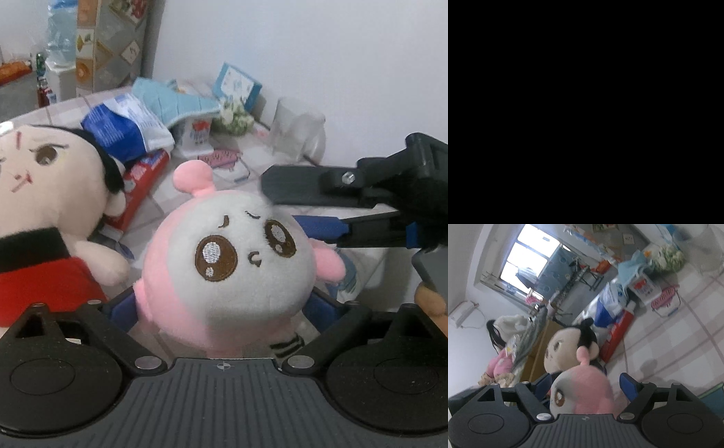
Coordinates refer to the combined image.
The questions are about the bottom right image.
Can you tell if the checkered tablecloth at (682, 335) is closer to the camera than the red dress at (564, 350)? Yes.
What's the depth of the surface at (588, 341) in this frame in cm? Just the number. 28.2
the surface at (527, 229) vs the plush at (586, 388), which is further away surface at (527, 229)
